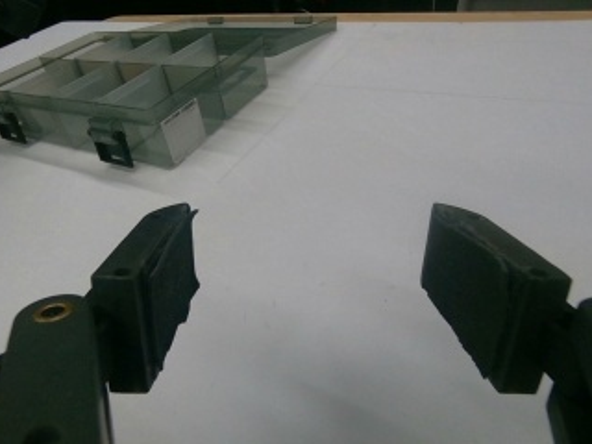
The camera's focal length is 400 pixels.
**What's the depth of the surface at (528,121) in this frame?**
245 mm

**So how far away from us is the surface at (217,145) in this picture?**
265 mm

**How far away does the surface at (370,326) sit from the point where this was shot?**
151 mm

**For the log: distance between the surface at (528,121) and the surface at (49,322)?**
267 mm

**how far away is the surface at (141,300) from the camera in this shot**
68 mm

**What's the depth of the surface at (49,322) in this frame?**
61 mm

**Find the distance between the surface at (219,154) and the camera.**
255 mm

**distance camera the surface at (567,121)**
242 mm

